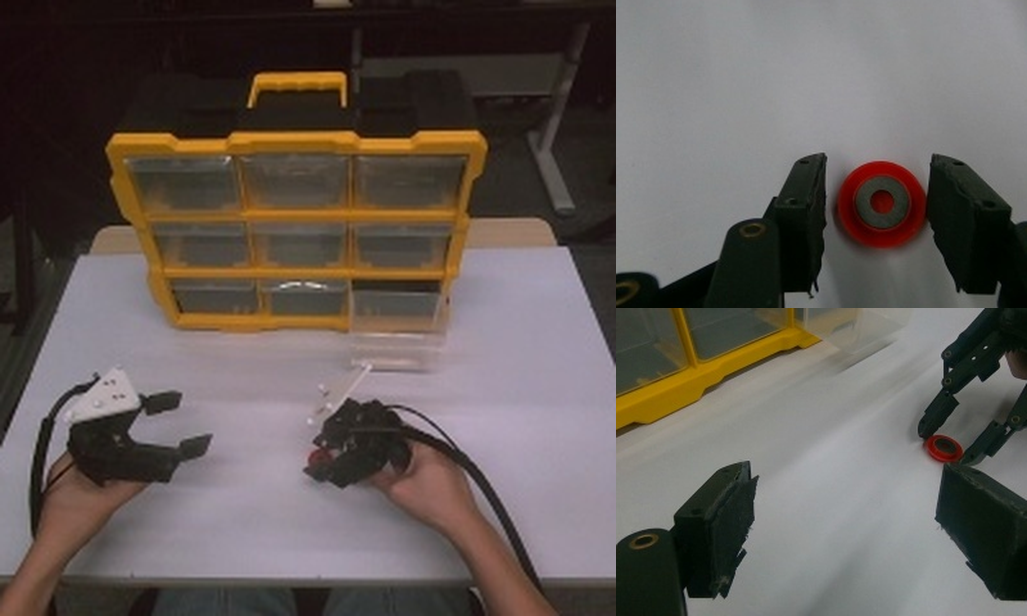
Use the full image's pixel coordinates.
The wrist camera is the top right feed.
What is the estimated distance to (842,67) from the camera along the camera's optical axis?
0.130m

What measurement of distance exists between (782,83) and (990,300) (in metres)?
0.110

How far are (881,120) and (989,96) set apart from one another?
0.146 ft

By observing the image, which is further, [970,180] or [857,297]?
[857,297]

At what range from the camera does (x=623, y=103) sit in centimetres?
13.4

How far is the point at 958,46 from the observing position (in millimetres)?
128

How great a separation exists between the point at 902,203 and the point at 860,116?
3.9 cm

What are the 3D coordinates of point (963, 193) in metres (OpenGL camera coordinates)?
(0.033, -0.009, -0.070)

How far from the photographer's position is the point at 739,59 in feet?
0.447

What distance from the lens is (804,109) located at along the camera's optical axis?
0.411ft

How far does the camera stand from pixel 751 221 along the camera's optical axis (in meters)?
0.068

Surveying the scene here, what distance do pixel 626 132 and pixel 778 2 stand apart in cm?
8.6

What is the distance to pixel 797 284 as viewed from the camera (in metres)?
0.070

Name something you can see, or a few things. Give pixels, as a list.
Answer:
- red ring (881, 203)

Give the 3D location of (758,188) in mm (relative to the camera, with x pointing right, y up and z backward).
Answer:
(-23, -13, -116)

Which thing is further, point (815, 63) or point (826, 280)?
point (815, 63)

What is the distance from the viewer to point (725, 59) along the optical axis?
0.137 meters
